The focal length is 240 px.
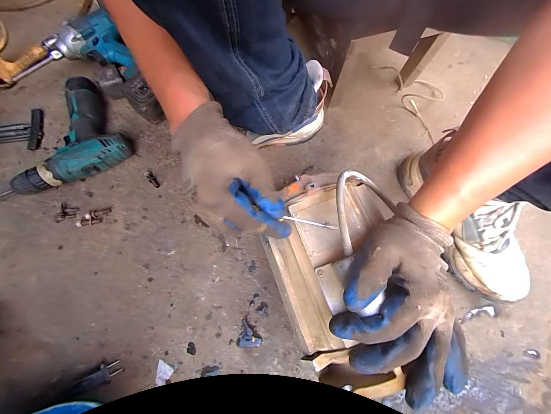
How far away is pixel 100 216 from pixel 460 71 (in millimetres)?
859

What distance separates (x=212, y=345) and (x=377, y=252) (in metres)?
0.300

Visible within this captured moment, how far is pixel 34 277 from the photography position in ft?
1.246

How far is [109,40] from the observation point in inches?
18.48

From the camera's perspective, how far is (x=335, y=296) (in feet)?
0.779

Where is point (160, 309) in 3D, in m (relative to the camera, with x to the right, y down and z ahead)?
(-0.185, 0.164, 0.378)

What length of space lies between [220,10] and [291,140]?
30.2 cm

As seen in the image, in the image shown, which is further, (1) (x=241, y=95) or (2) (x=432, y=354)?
(1) (x=241, y=95)

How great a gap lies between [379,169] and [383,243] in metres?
0.308

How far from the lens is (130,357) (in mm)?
355

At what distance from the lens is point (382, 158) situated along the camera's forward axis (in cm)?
48.4

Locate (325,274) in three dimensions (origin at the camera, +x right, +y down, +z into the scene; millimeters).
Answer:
(52, 70, 246)

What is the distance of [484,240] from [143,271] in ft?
1.775

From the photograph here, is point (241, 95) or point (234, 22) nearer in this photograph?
point (234, 22)

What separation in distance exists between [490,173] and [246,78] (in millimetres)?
244

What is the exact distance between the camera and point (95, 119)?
1.471 feet

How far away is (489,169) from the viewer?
203mm

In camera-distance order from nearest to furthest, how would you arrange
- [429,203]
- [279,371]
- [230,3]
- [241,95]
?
1. [230,3]
2. [429,203]
3. [241,95]
4. [279,371]

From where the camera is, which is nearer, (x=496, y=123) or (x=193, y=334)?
(x=496, y=123)

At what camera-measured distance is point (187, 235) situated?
0.417 m

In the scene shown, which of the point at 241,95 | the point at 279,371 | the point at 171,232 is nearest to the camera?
the point at 241,95

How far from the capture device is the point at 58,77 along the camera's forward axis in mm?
524

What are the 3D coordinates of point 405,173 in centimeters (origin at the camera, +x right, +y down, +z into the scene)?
(24.6, -6.3, 44.7)
